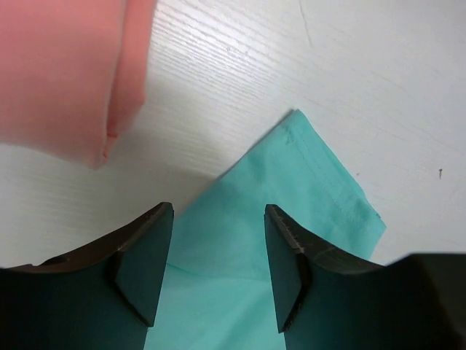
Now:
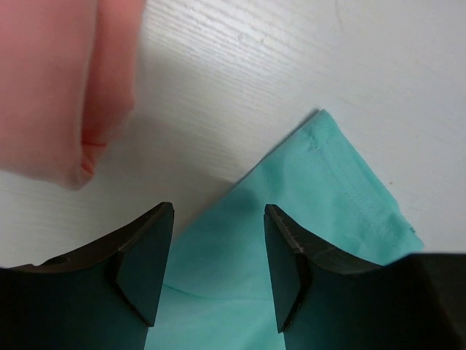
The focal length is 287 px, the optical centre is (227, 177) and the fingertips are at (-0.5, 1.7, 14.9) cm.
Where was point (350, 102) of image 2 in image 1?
[320, 104]
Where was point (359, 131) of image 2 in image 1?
[328, 128]
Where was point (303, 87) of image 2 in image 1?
[280, 90]
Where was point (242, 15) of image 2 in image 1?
[230, 32]
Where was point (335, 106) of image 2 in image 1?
[307, 107]
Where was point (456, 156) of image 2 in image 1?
[412, 151]
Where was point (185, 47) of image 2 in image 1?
[183, 56]
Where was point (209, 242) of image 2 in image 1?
[201, 224]
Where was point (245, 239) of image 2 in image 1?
[233, 221]
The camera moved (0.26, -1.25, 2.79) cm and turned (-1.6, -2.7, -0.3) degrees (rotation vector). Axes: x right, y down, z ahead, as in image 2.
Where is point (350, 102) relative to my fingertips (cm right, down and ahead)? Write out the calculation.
Same point in image 1: (320, 104)
Lens distortion: small
With the camera's turn undone = (320, 104) rotated by (1.6, 2.7, 0.3) degrees = (336, 95)
Disparity in x = 336 - 350 = -14 px
Pixels from centre = 336 - 227 = 109 px
Depth = (focal length · move right - pixels from centre · move ahead) / disparity = (287 · 0.26 - 109 · 2.79) / (-14) = (74.62 - 304.11) / (-14) = -229.49 / (-14) = 16.4 cm
Right of the camera = (x - centre x) · depth / focal length = (350 - 227) · 16.4 / 287 = 7.0 cm
Down from the camera = (y - centre y) · depth / focal length = (102 - 177) · 16.4 / 287 = -4.3 cm
From the fingertips = (right, down, depth) - fingertips = (7.0, -4.3, 16.4) - (-0.5, 1.7, 14.9) = (7.5, -6.0, 1.5) cm
Would closing now pinch that exact spot? no
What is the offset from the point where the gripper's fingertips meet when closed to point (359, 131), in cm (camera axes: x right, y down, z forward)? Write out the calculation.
Same point in image 1: (328, 128)
Lens distortion: small
With the camera's turn undone = (328, 128) rotated by (1.6, 2.7, 0.3) degrees = (344, 119)
Disparity in x = 344 - 359 = -15 px
Pixels from centre = 344 - 227 = 117 px
Depth = (focal length · move right - pixels from centre · move ahead) / disparity = (287 · 0.26 - 117 · 2.79) / (-15) = (74.62 - 326.43) / (-15) = -251.81 / (-15) = 16.8 cm
Right of the camera = (x - centre x) · depth / focal length = (359 - 227) · 16.8 / 287 = 7.7 cm
Down from the camera = (y - centre y) · depth / focal length = (131 - 177) · 16.8 / 287 = -2.7 cm
From the fingertips = (right, down, depth) - fingertips = (7.7, -2.7, 16.8) - (-0.5, 1.7, 14.9) = (8.2, -4.4, 1.9) cm
Would closing now pinch that exact spot? no
